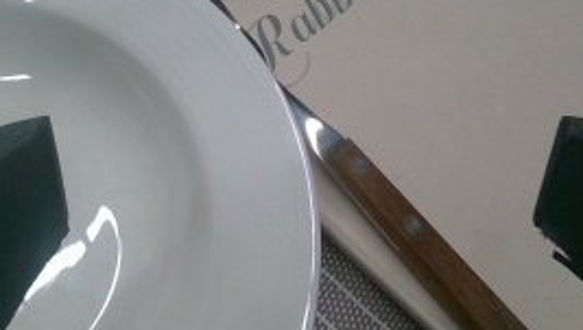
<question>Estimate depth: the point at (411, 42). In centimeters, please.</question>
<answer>About 21.0 centimeters.</answer>
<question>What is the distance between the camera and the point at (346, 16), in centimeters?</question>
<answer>The point at (346, 16) sits about 21.0 centimeters away.</answer>
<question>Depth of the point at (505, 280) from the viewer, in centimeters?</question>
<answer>Estimated at 17.2 centimeters.</answer>
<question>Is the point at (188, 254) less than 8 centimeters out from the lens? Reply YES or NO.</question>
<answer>NO</answer>
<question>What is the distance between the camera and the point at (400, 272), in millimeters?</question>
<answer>About 164 millimeters.</answer>
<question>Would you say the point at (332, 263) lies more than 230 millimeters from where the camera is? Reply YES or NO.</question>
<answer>NO</answer>
